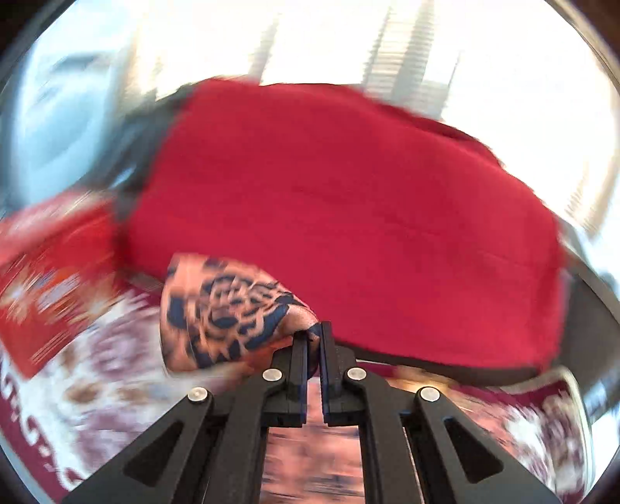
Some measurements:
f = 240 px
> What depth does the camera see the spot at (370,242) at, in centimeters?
43.2 cm
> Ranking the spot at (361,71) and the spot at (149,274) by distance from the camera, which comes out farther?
the spot at (361,71)
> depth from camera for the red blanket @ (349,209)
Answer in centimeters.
43.6 cm
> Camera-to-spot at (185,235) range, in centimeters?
42.7 cm
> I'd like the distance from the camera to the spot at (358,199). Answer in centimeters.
43.6 cm
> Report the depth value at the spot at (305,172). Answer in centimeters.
43.9 cm
